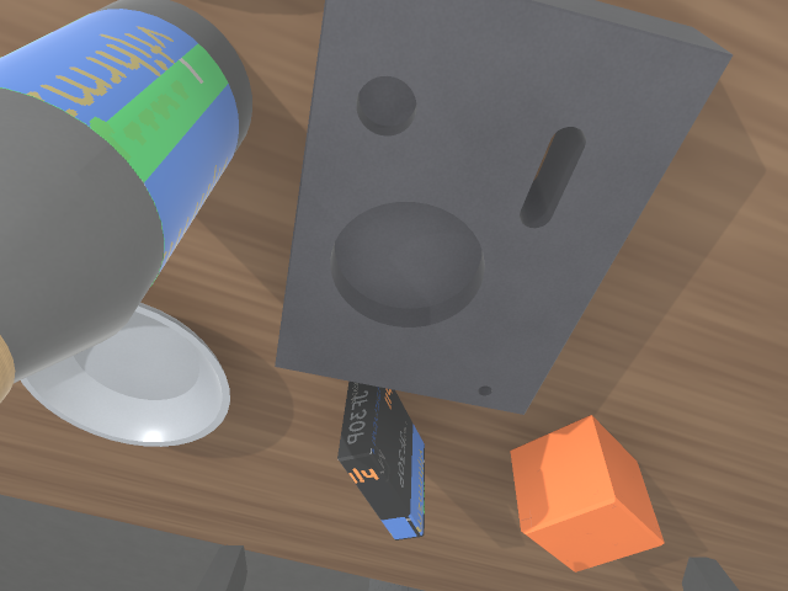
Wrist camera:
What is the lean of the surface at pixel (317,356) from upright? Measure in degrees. 90
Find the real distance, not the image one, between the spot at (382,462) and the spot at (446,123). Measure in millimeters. 116
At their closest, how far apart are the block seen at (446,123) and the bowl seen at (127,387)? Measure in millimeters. 24
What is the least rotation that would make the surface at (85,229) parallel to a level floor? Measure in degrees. 65
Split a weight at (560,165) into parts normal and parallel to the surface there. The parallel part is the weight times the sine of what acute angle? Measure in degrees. 90
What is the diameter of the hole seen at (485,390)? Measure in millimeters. 5
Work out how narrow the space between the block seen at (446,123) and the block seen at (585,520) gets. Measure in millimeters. 42
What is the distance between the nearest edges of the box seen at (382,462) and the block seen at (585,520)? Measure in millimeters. 38
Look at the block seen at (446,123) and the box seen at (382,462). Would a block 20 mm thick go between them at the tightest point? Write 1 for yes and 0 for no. 0
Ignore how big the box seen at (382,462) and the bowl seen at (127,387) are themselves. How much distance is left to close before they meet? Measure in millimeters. 44
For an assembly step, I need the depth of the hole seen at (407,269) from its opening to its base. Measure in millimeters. 9
